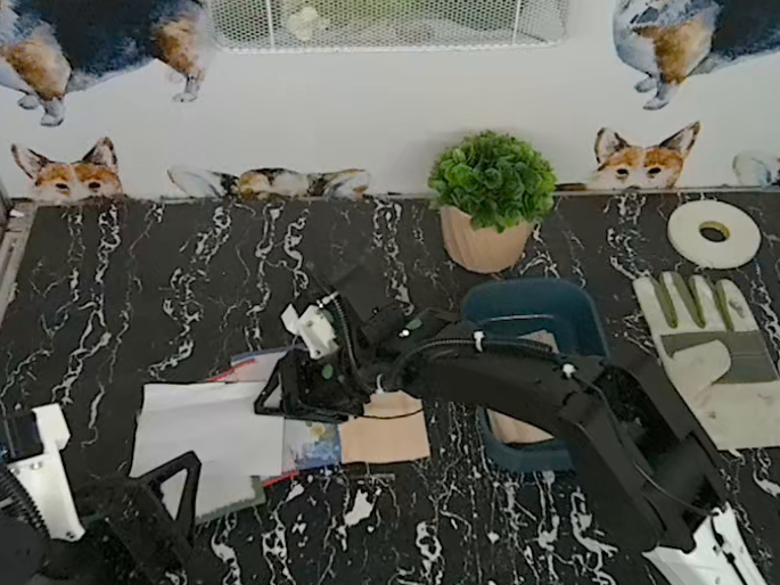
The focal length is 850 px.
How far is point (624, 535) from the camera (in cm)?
62.1
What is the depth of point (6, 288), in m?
1.16
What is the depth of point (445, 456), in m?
0.98
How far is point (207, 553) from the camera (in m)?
0.91
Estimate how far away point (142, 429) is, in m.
0.99
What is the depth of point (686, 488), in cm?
64.8
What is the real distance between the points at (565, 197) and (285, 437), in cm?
55.8
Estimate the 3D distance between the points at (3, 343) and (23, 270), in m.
0.12
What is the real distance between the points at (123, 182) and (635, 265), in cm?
74.2
